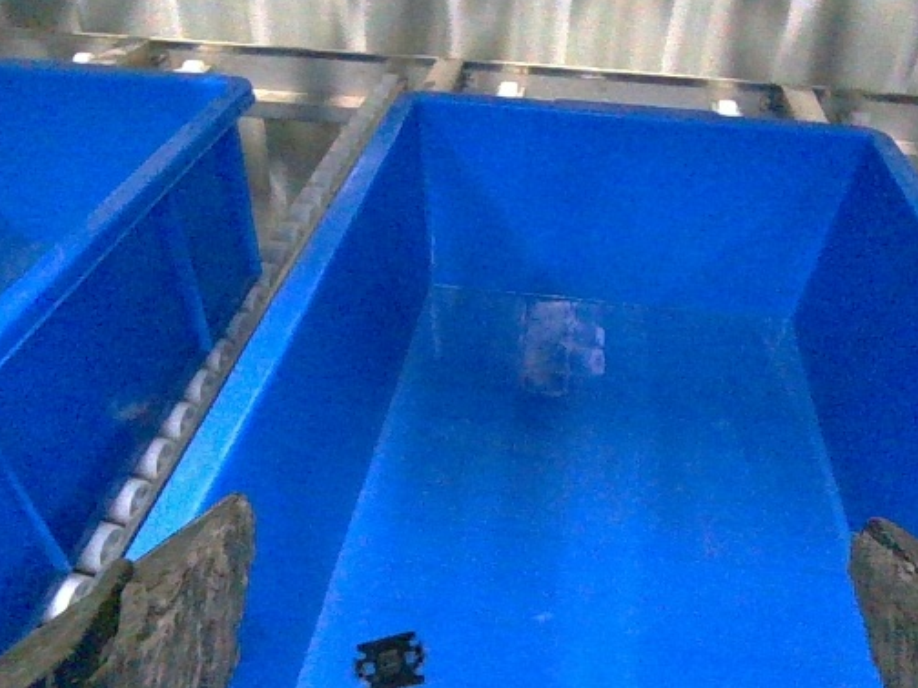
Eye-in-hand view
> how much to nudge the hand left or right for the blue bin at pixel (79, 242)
Left by 0.217 m.
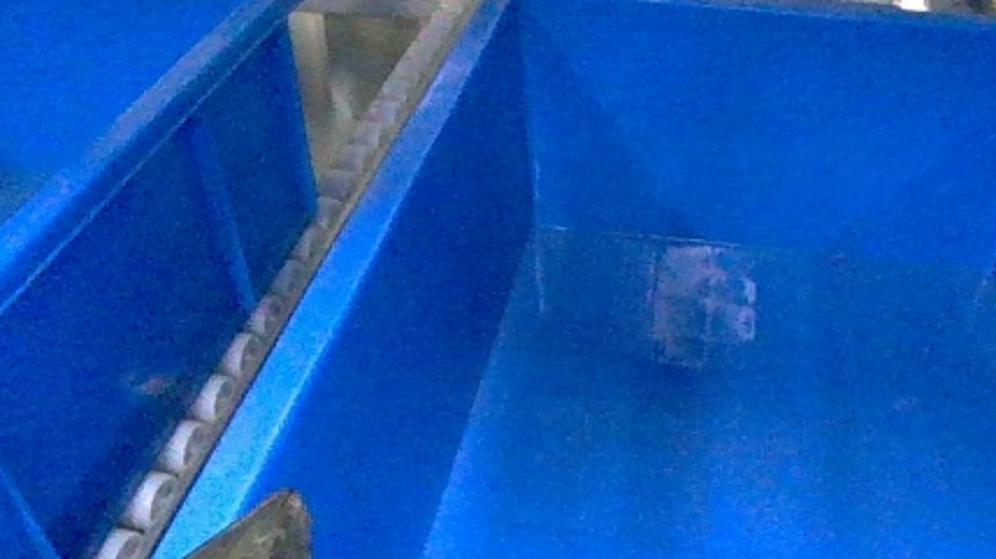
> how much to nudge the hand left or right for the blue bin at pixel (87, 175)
Left by 0.218 m.
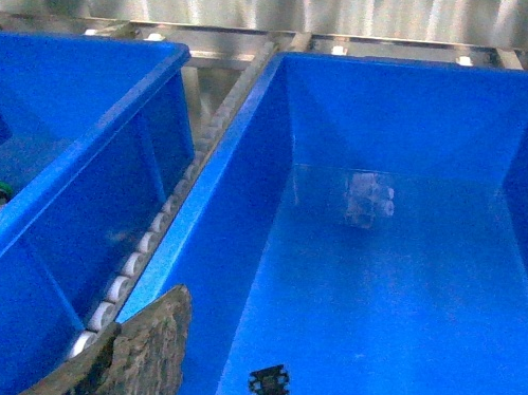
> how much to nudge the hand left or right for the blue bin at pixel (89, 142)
Left by 0.215 m.
